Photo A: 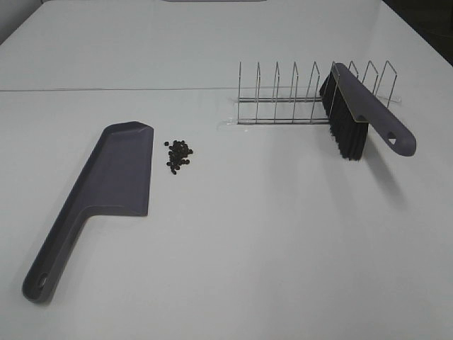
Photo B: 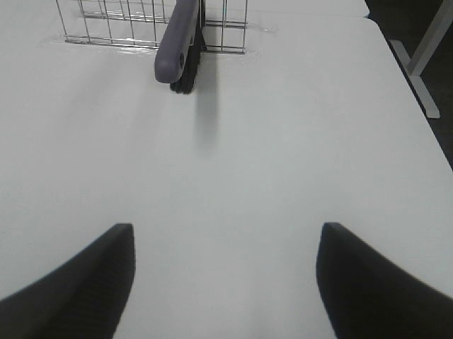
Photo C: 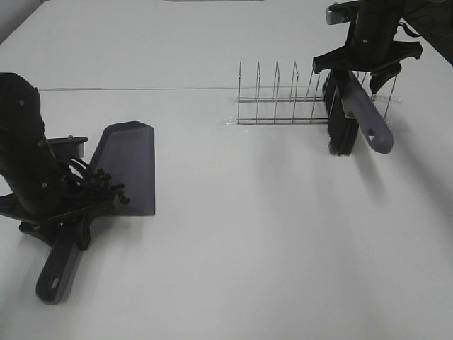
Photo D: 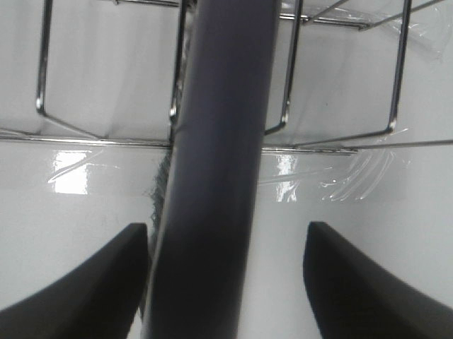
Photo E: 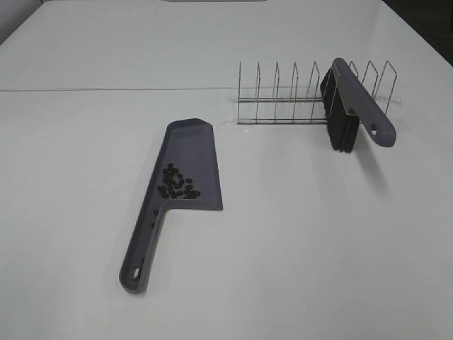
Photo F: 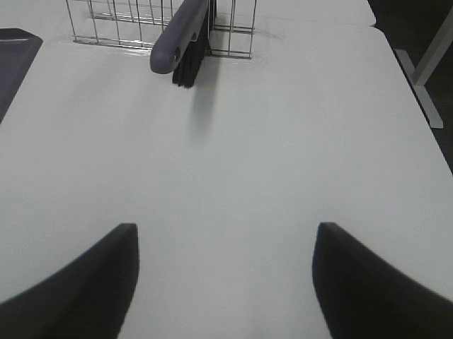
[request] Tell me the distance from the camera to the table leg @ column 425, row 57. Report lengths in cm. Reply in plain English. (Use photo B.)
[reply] Close to 165.3cm.
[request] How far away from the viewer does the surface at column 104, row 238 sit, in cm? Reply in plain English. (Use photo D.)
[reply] I'd estimate 20.3cm.
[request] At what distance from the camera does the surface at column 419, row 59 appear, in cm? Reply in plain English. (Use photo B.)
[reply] Maybe 166.1cm.
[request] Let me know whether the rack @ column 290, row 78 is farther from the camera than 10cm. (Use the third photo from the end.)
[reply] yep
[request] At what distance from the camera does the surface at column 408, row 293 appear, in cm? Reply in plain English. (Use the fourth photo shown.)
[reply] I'd estimate 7.9cm.
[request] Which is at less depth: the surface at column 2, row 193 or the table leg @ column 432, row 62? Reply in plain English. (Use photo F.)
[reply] The surface at column 2, row 193 is closer.
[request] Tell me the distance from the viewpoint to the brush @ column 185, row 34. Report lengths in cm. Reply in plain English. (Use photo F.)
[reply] 39.2cm from the camera.
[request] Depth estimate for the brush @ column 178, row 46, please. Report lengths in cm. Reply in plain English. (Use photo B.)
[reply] About 36.8cm from the camera.
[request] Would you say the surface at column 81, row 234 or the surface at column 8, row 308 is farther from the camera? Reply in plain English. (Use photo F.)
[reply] It's the surface at column 81, row 234.
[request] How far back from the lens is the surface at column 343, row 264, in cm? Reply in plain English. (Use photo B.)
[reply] Somewhere near 10.0cm.
